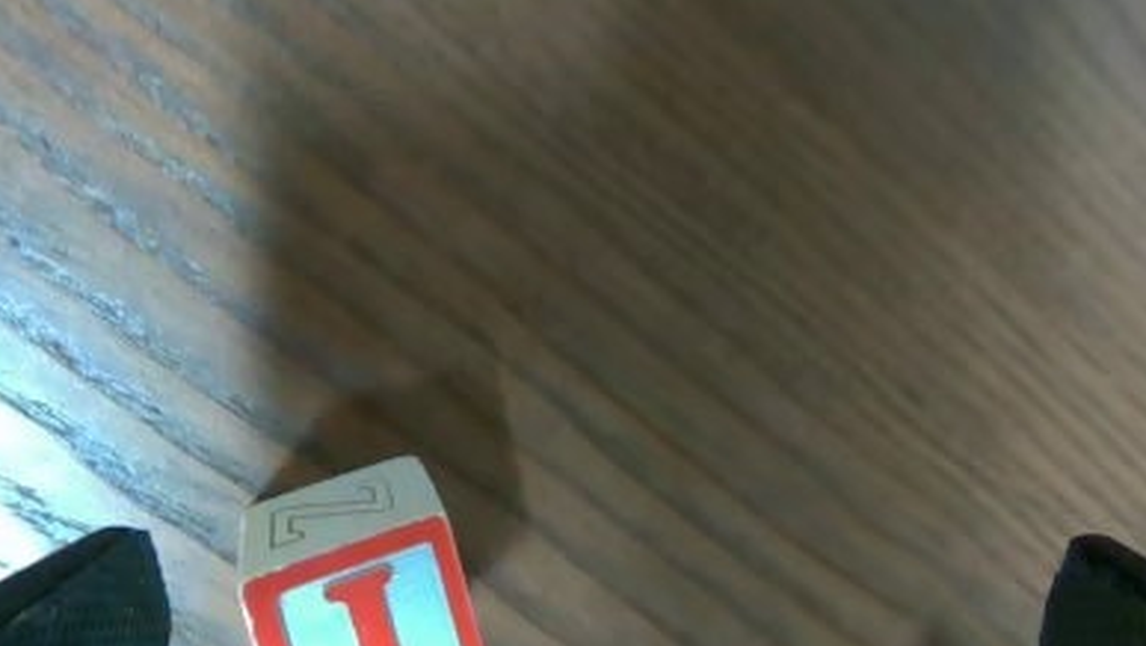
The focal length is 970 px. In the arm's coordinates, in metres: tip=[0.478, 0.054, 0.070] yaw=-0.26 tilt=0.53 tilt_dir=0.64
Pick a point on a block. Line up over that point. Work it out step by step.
Block: pixel (356, 597)
Spot straight below the gripper: (436, 409)
Gap right in the image ≈ -0.017 m
Gap up in the image ≈ -0.020 m
Image right, in the arm's axes = (cos(yaw), sin(yaw)) = (cos(-0.26), sin(-0.26)) = (0.966, -0.257)
Image up, in the arm's axes = (-sin(yaw), cos(yaw)) = (0.257, 0.966)
Move = gap right × image right + gap up × image up = -0.017 × (0.966, -0.257) + (-0.020) × (0.257, 0.966) = (-0.022, -0.015) m
New position = tip + move = (0.478, 0.054) + (-0.022, -0.015) = (0.456, 0.039) m
Distance to move = √((-0.022)² + (-0.015)²) = 0.027 m
Lined up to begin with (within 0.02 m)? 0.027 ≥ 0.02, so no
